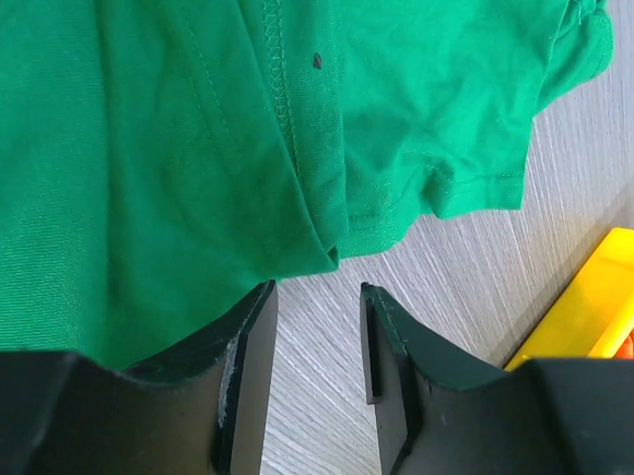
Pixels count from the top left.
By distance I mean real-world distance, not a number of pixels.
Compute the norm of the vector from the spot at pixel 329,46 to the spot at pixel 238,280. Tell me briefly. The distance is about 0.079 m.
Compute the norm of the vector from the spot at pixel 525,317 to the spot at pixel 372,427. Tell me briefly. The distance is about 0.171 m.
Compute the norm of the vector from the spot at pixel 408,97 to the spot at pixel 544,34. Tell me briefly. The distance is about 0.086 m.
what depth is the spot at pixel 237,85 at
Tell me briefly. It's about 0.117 m away.
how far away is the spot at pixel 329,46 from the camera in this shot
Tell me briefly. That's 0.126 m.
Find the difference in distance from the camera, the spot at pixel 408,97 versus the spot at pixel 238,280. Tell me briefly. It's 0.048 m farther away.
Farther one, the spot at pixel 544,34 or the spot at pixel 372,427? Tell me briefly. The spot at pixel 372,427.
